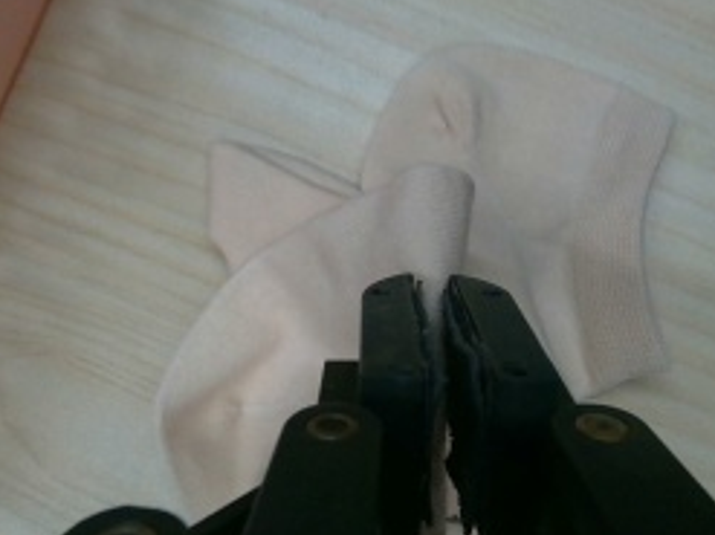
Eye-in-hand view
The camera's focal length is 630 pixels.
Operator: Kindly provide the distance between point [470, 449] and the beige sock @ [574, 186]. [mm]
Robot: Close to 106 mm.
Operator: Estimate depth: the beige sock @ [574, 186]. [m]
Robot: The camera is 0.17 m from the beige sock @ [574, 186].
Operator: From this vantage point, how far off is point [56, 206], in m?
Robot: It's roughly 0.17 m from the lens.
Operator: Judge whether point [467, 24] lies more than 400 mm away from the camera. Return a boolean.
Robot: False
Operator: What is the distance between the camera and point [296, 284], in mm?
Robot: Depth: 161 mm.
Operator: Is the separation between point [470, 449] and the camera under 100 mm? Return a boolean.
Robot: True
